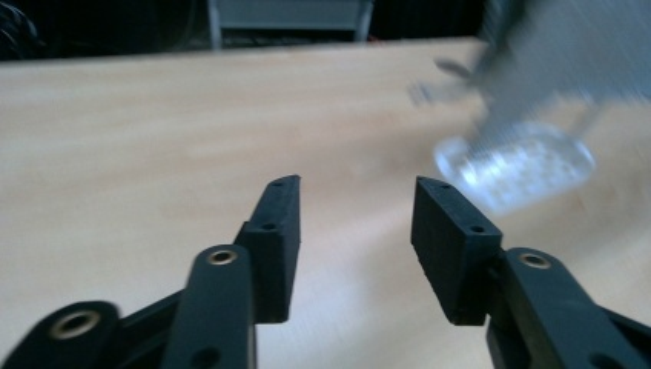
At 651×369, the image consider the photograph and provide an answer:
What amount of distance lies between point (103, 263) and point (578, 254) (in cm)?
31.7

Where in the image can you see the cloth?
(567, 53)

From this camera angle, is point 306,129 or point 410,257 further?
point 306,129

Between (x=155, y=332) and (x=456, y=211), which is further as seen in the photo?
(x=456, y=211)

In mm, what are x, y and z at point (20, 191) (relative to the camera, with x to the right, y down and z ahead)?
(-201, 4, 217)

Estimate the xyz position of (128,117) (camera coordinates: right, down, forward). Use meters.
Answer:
(-0.172, -0.058, 0.288)

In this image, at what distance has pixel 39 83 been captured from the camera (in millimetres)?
306

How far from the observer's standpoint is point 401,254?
8.72 inches

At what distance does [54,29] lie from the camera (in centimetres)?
139.6

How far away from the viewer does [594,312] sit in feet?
0.176

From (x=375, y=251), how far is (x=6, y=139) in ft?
0.938

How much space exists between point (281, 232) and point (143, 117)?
27.4 cm

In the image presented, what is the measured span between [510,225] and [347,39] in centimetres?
208.2

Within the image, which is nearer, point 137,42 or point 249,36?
point 137,42

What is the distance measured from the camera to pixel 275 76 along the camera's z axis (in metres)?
0.380

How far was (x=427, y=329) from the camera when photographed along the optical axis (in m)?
0.187

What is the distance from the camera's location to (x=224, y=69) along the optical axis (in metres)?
0.373

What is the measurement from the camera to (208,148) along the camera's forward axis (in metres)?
0.274
